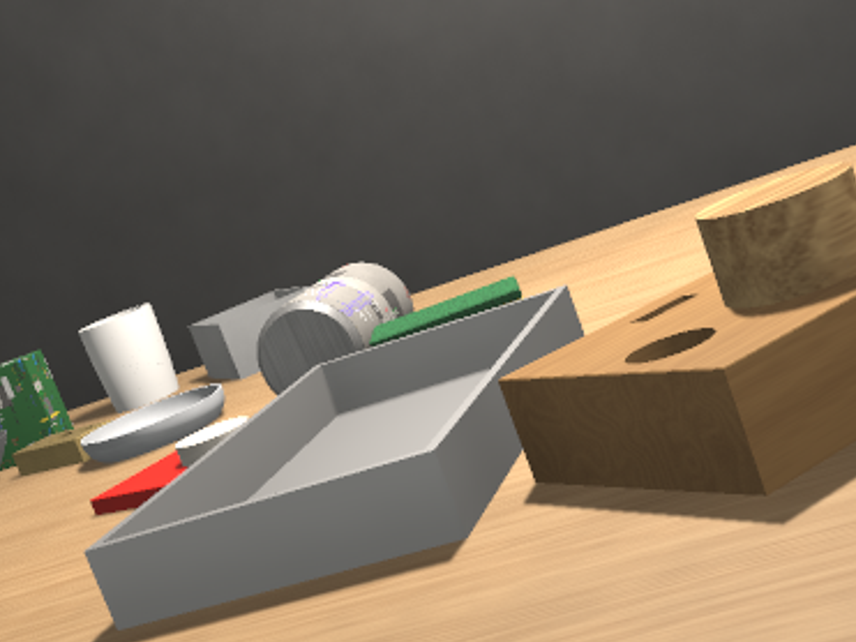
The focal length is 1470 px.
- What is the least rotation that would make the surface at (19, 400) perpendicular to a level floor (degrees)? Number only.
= 0
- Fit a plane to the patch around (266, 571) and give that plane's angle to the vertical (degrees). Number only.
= 0
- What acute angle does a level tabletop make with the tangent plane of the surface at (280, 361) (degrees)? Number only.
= 90
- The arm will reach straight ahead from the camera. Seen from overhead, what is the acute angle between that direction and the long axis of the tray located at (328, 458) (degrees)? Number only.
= 19
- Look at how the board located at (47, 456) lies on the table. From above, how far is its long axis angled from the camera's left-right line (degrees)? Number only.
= 34
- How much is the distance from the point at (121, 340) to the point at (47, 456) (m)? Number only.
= 0.17
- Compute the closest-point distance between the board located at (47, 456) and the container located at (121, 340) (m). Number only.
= 0.11
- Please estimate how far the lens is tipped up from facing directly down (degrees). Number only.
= 82
